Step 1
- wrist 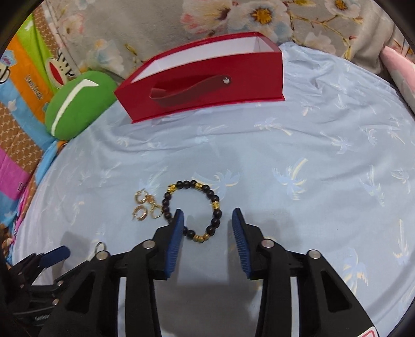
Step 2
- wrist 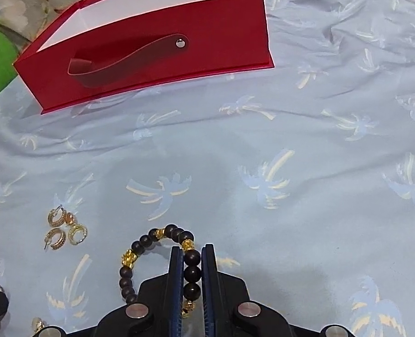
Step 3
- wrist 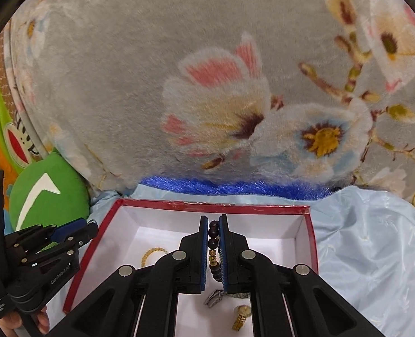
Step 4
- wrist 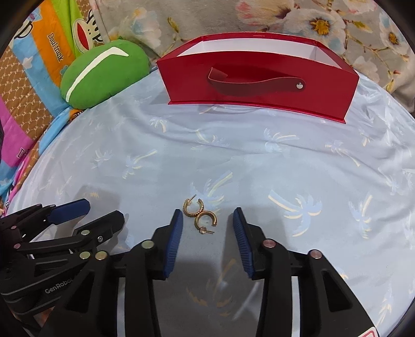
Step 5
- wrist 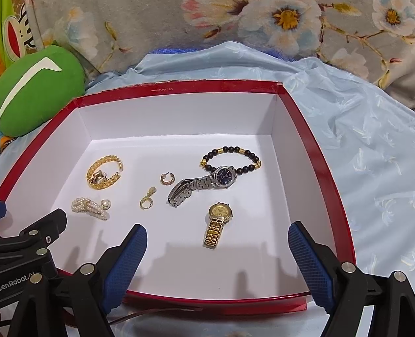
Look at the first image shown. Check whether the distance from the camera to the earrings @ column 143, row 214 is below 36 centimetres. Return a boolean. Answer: true
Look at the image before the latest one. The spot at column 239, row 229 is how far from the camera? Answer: 9.9 centimetres.
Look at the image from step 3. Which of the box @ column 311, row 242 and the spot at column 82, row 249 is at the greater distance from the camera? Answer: The spot at column 82, row 249 is further.
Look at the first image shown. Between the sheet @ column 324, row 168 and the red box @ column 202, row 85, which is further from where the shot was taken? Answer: It would be the red box.
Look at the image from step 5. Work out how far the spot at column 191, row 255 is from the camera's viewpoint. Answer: 18.3 centimetres from the camera.
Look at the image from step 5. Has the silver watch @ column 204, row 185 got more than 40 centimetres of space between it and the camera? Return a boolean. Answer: false
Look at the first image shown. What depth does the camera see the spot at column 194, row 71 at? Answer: The spot at column 194, row 71 sits about 22.1 centimetres away.
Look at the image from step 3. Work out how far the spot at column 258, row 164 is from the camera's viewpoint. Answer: Maybe 30.4 centimetres.
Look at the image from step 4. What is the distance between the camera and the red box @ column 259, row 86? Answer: The camera is 18.4 centimetres from the red box @ column 259, row 86.
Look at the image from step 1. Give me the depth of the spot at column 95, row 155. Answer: 28.7 centimetres or so.
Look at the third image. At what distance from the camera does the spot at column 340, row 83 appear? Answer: It's about 15.4 centimetres away.
